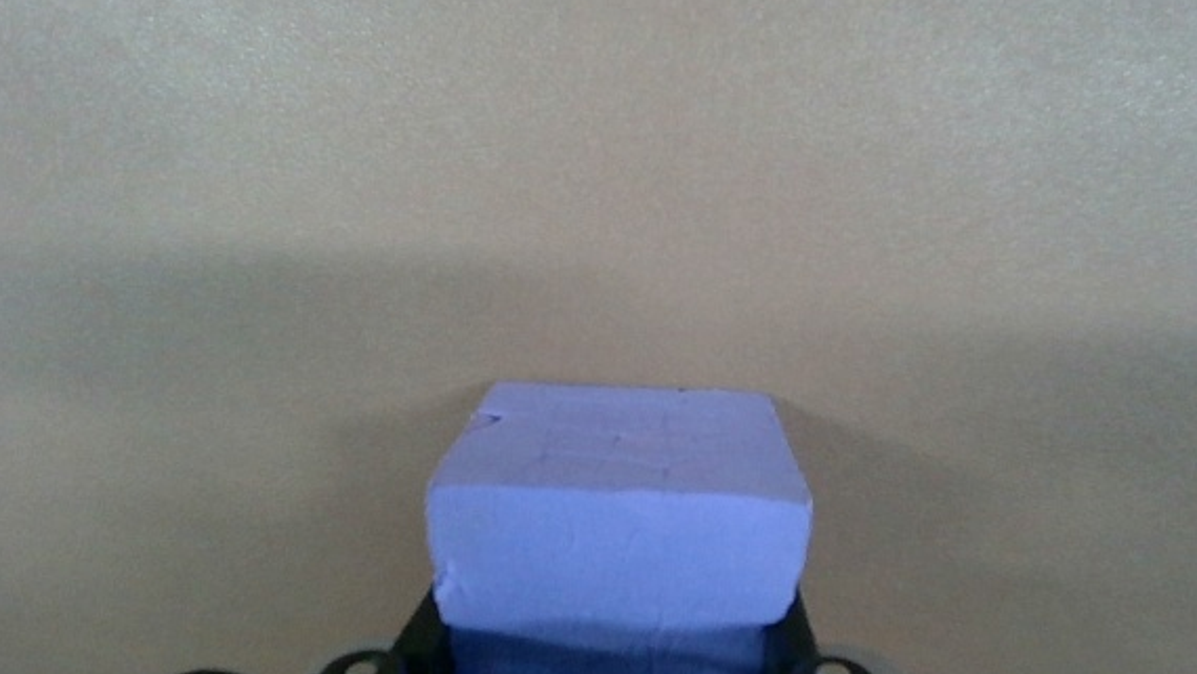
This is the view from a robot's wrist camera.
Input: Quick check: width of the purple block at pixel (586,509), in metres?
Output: A gripper closing on the purple block at pixel (586,509) needs an opening of about 0.058 m.
